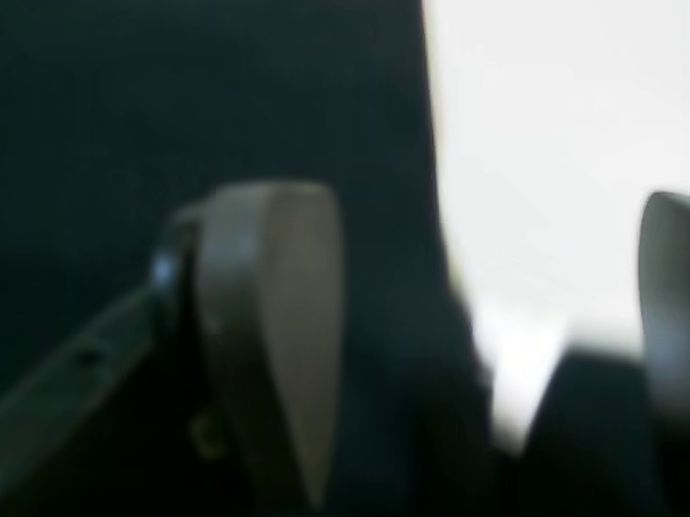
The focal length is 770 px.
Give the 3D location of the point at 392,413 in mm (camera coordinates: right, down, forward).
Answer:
(11, 35, 171)

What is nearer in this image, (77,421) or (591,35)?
(77,421)

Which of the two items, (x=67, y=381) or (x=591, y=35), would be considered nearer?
(x=67, y=381)

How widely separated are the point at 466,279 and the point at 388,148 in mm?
40

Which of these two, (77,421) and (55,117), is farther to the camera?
(55,117)

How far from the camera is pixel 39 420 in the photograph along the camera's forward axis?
0.077 meters

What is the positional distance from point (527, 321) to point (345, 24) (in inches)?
3.72

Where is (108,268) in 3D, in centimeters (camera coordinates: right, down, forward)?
(-5.4, 0.3, 19.2)

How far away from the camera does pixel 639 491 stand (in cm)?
15.8

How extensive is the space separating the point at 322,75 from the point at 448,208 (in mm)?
49

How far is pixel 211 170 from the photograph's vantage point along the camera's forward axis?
7.83 inches

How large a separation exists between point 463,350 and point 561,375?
0.078ft

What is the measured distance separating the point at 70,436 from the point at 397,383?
0.353 feet

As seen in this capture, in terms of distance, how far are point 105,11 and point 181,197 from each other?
57 mm

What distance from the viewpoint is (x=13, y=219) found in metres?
0.198

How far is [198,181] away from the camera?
19.8 centimetres

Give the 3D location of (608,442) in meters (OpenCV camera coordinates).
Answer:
(0.060, 0.042, 0.166)

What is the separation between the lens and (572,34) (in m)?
0.208

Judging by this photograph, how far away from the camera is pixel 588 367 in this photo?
0.173 meters

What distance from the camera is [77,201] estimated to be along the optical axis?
0.652 ft

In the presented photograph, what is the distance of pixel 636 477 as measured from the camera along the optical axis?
0.161m
